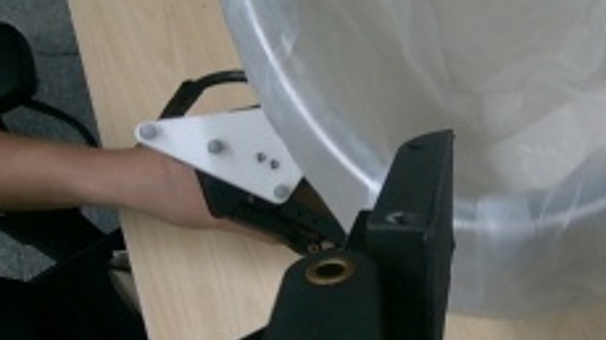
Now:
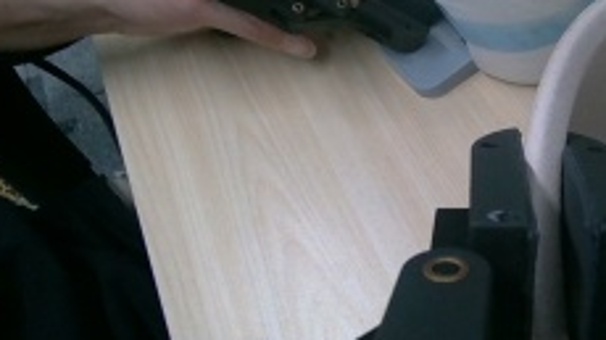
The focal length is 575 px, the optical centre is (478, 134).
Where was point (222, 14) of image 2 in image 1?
[247, 229]
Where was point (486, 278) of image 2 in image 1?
on the gripper
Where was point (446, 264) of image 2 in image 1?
on the gripper
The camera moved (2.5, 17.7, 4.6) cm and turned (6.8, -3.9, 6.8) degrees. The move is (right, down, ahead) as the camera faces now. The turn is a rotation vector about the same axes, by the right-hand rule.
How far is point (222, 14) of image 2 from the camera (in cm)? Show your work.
Same point in image 1: (247, 229)
Lens distortion: small
With the camera's turn undone = (247, 229) rotated by (-6.8, 3.9, -6.8) degrees = (302, 322)
Parallax in y = 322 − 14 = 308 px
Pixels from centre = 322 − 134 = 188 px
Depth = (focal length × move down − pixels from centre × move ahead) / parallax = (575 × 17.7 − 188 × 4.6) / 308 = (10177.5 − 864.8) / 308 = 9312.7 / 308 = 30.2 cm
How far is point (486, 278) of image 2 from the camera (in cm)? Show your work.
Same point in image 1: it moves with the camera, so can't triangulate
Estimated depth ≈ 6.8 cm
